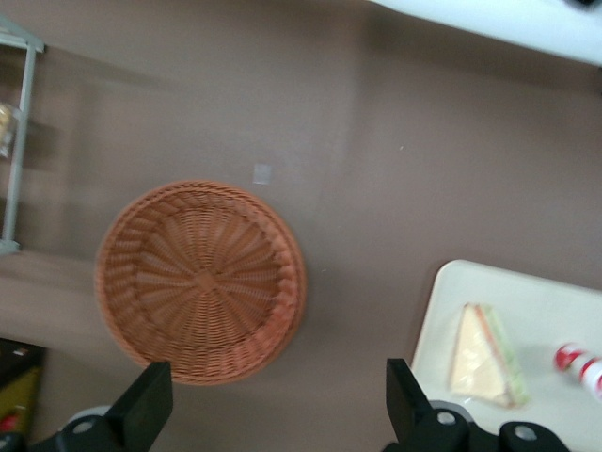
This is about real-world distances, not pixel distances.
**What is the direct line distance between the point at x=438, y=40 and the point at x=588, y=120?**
approx. 10.4 inches

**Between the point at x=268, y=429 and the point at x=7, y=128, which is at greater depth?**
the point at x=268, y=429

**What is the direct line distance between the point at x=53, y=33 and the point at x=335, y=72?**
approx. 16.4 inches

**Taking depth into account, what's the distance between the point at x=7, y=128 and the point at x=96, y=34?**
approx. 7.2 inches

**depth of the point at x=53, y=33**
approx. 20.9 inches

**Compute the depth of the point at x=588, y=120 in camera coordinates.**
approx. 22.1 inches

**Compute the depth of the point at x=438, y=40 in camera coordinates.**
approx. 21.5 inches

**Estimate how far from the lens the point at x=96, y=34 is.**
approx. 20.9 inches

